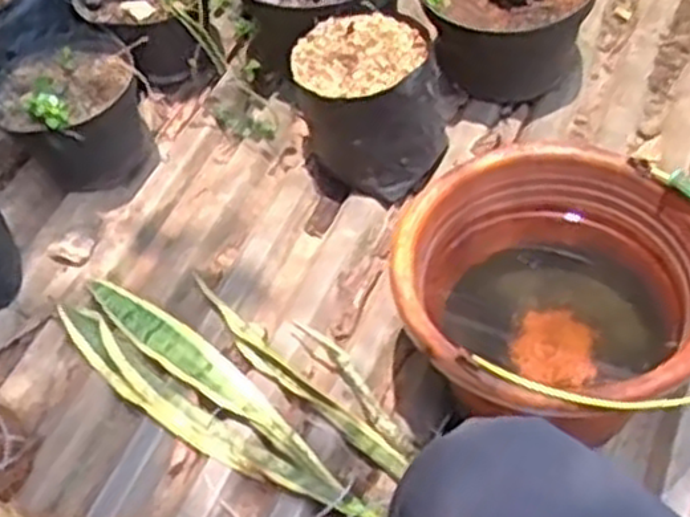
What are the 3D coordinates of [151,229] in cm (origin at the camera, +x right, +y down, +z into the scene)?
(-22.7, -3.4, 111.5)

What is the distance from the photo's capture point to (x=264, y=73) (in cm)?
117.6

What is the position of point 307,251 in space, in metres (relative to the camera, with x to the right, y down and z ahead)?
(-0.044, -0.008, 1.088)

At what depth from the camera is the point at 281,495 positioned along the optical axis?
2.892 ft

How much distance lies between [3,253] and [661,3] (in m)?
0.898

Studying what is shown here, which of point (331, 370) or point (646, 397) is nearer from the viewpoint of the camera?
point (646, 397)

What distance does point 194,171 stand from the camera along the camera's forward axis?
1.147 metres

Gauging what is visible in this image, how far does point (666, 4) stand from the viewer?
49.59 inches

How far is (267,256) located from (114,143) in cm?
23.0

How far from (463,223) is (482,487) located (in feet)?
1.560

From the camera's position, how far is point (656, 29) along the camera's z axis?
4.081 ft

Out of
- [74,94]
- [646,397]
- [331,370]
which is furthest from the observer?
[74,94]

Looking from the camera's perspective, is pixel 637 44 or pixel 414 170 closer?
pixel 414 170

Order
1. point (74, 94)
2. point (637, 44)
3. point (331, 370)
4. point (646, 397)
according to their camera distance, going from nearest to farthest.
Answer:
1. point (646, 397)
2. point (331, 370)
3. point (74, 94)
4. point (637, 44)

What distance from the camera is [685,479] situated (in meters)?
0.848

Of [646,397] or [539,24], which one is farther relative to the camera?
[539,24]

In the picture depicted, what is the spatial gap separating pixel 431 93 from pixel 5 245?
499mm

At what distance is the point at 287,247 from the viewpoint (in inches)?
42.72

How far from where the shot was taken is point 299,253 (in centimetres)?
108.4

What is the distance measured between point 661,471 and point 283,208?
1.651ft

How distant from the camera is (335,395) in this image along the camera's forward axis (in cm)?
95.1

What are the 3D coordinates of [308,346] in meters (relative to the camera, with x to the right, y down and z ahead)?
(-0.038, 0.092, 0.980)

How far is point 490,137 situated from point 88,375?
53.2 centimetres
